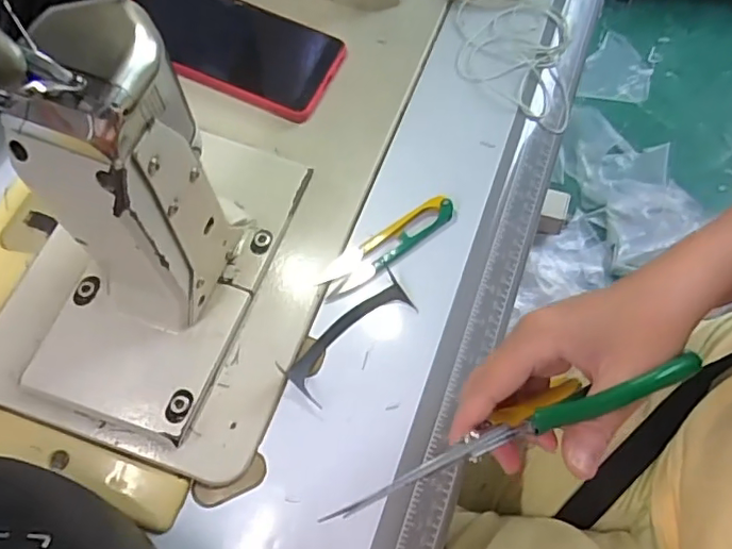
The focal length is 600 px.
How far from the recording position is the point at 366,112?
451 mm

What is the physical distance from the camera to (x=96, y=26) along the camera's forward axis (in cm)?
24.5

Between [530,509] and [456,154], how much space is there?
0.281 meters

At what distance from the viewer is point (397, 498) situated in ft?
1.104

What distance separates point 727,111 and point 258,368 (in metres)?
1.368

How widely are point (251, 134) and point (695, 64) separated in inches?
51.70

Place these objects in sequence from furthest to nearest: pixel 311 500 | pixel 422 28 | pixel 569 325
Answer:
pixel 422 28 → pixel 311 500 → pixel 569 325

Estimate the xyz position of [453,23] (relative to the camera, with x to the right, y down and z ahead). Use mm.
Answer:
(71, -202, 480)

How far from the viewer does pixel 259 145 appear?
0.434 meters

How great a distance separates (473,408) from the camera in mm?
275

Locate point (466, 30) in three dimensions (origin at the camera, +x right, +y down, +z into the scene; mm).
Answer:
(80, -193, 473)

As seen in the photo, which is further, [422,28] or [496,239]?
[422,28]

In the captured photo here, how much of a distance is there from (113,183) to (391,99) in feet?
0.857

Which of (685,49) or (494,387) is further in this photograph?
(685,49)

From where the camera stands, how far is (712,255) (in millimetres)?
288

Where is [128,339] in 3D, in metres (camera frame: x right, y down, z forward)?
(-0.141, 0.039, 0.365)

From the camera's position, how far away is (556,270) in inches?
45.56

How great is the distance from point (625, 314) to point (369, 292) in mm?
165

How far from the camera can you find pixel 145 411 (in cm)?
35.0

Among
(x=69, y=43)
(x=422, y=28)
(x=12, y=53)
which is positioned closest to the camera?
(x=12, y=53)

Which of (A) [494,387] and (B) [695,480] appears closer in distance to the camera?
(A) [494,387]

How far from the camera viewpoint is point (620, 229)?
3.951 ft

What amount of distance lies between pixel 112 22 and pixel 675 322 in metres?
0.275
